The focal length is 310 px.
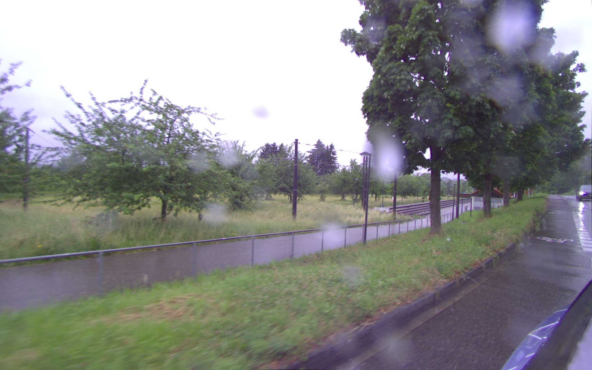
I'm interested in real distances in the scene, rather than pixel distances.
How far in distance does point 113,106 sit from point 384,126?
12654 millimetres

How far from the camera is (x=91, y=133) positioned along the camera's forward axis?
12.1 meters

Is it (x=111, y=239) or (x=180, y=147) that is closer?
(x=111, y=239)

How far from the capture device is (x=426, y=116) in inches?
310

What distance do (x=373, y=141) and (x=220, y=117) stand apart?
8.21m

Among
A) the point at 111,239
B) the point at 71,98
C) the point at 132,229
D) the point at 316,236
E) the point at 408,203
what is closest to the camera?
the point at 111,239

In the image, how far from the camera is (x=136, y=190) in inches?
497

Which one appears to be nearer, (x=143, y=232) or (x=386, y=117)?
(x=386, y=117)

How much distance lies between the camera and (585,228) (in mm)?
10477

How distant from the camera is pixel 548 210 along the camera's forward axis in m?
17.5

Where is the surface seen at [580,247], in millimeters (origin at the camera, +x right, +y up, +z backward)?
(6938, -1521, -7373)

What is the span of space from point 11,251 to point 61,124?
7476mm

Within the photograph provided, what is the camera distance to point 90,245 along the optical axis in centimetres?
923

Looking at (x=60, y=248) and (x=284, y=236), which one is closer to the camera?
(x=60, y=248)

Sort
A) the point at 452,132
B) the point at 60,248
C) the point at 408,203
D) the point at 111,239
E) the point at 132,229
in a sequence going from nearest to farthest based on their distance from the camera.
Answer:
the point at 452,132 → the point at 60,248 → the point at 111,239 → the point at 132,229 → the point at 408,203

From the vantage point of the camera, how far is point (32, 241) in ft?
28.5

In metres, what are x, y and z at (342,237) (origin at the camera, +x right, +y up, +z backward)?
(2.77, -2.95, -16.70)

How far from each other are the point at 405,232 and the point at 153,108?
1683cm

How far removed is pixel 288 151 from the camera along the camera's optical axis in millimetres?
40304

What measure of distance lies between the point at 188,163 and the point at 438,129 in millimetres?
8719

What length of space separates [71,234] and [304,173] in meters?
32.7

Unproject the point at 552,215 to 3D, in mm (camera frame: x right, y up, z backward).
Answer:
(12208, -1535, -14315)

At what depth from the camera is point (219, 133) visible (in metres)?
19.2
